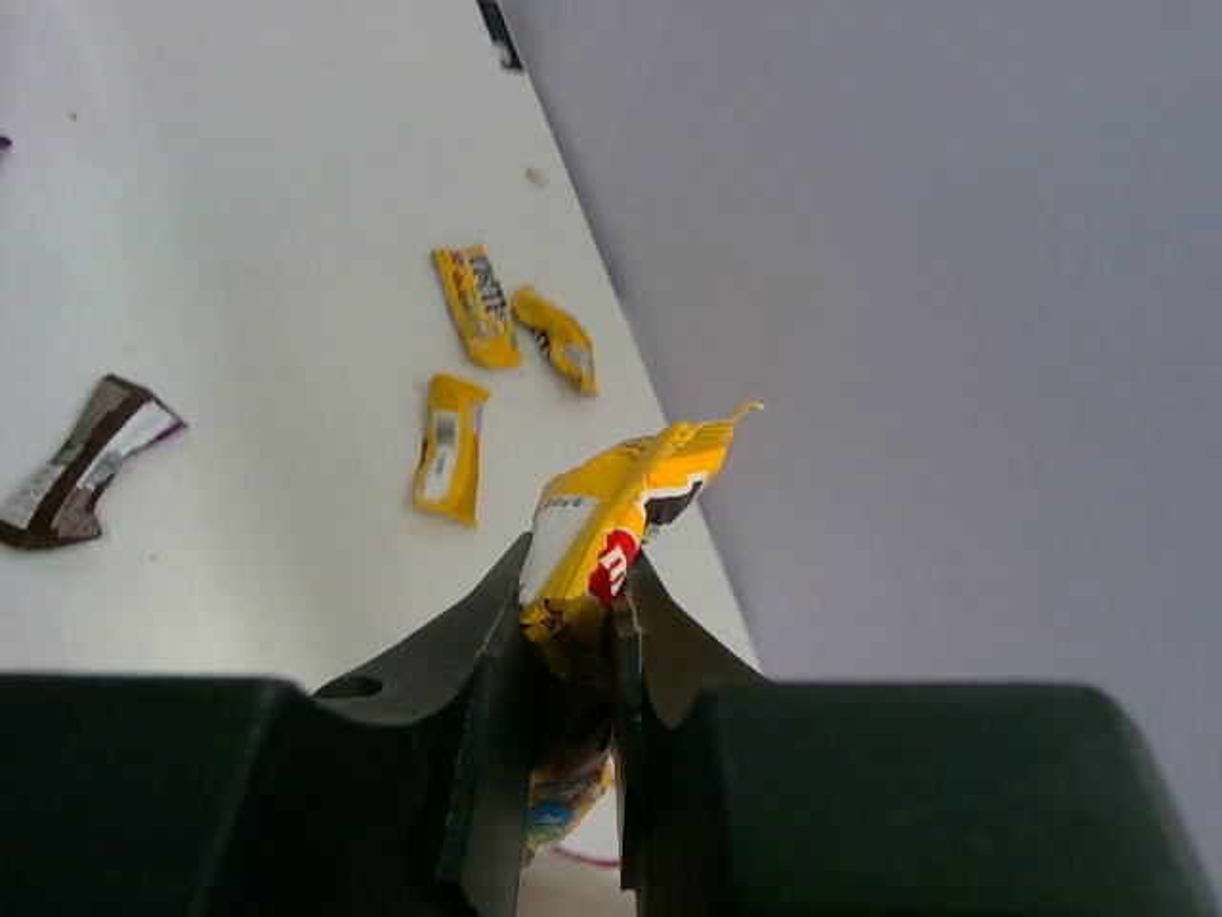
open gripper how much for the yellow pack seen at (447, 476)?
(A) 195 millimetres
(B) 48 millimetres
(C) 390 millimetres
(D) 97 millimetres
B
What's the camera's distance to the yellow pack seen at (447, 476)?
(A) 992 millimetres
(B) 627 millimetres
B
